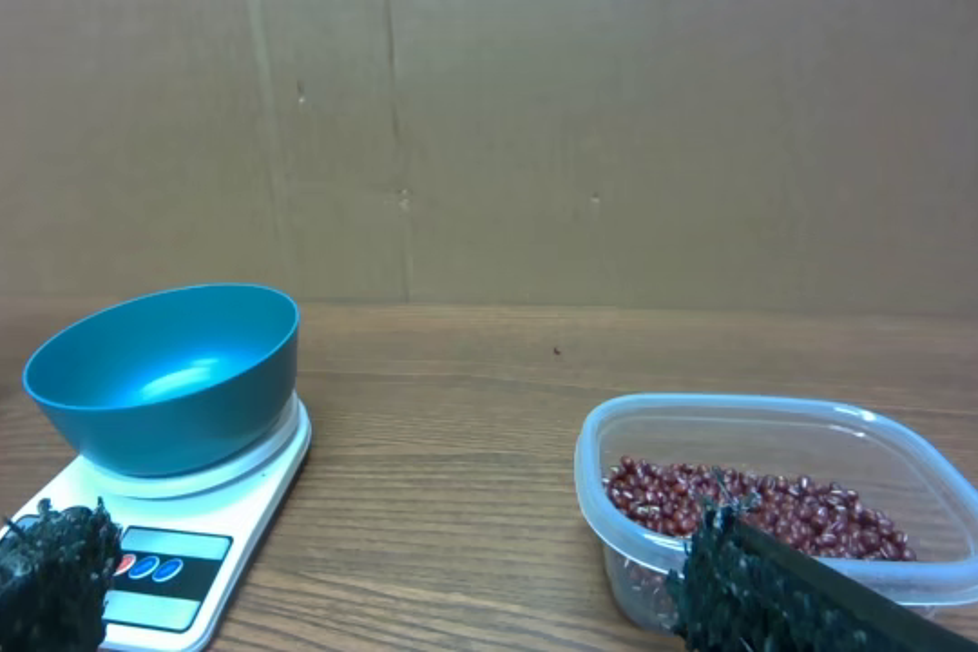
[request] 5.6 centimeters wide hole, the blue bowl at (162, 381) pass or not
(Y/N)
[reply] N.
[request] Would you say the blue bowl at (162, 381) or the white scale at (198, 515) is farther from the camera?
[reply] The blue bowl is the farther one.
